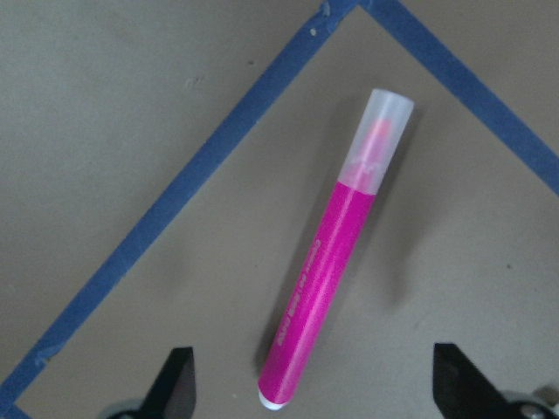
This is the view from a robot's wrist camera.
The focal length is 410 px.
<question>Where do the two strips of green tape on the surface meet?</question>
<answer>The strips of tape are blue rather than green, and they meet near the top of the image.</answer>
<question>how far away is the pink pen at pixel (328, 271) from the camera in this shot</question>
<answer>153 mm.</answer>
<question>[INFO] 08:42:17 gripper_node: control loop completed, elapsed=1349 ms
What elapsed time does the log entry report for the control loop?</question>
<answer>The log entry reports an elapsed time of 1349 ms.</answer>
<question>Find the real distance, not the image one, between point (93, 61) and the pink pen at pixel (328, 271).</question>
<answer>121 mm.</answer>
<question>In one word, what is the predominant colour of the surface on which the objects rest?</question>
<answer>Grey</answer>
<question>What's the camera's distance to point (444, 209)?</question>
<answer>157 mm.</answer>
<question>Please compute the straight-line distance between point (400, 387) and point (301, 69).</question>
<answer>136 mm.</answer>
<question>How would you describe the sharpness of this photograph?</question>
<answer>The image is somewhat soft, with fine details appearing slightly blurred.</answer>
